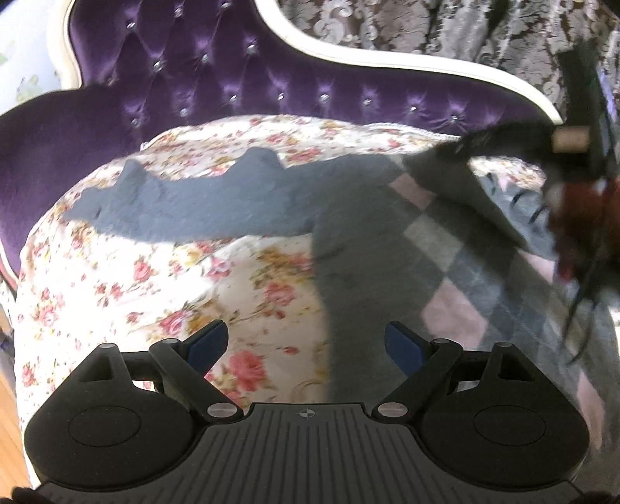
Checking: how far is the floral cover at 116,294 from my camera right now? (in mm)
About 214 mm.
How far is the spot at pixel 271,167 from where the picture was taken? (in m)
0.295 m.
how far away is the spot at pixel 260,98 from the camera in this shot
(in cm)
52.0 cm or so.
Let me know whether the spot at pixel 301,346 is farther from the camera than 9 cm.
Yes.
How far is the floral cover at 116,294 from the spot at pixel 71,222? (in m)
Roughly 0.151 m in a straight line.
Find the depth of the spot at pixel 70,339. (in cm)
20.6 cm, roughly.
